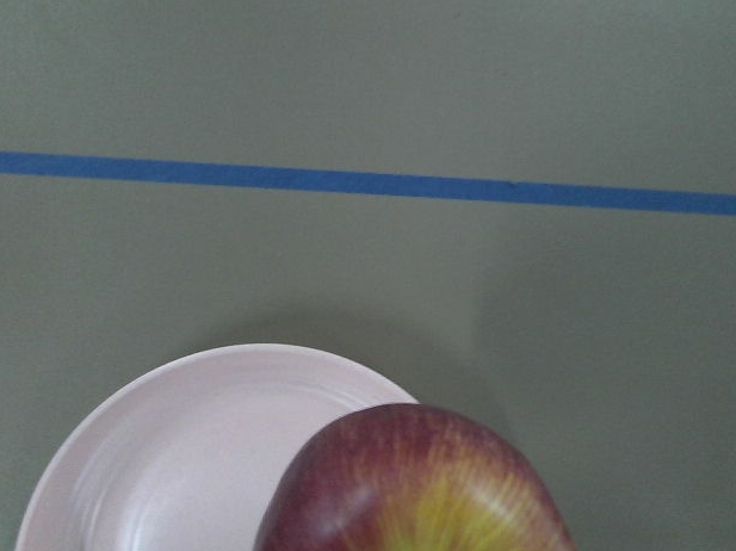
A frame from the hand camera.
**What's the distance from my viewpoint to pixel 19,361 (cm)? Tell me briefly.**
25.9 centimetres from the camera.

**what depth is pixel 480,397 at
Measure in cm. Tell me briefly.**
Roughly 26.4 centimetres.

**Measure how far pixel 214,44 and pixel 273,103 are from each other. Measure in cm. Tell me briefly.**
Looks like 4.0 centimetres.

**What's the distance from my viewpoint to pixel 208,530 (cm)? Tell me briefly.**
About 24.9 centimetres.

**i need the depth for pixel 660,389
Measure in cm. Answer in a sentence.**
I'd say 26.7 centimetres.

**dist pixel 208,530 to pixel 19,361 (cm)? Tell me briefly.**
Around 11.9 centimetres, point to point.

